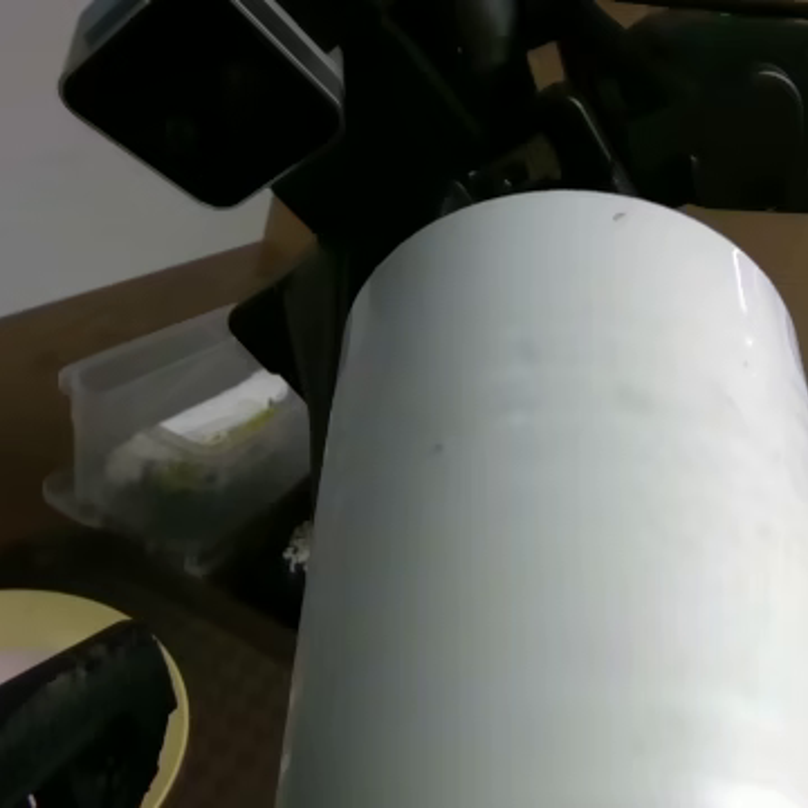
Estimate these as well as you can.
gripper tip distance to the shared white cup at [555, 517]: 3.4 cm
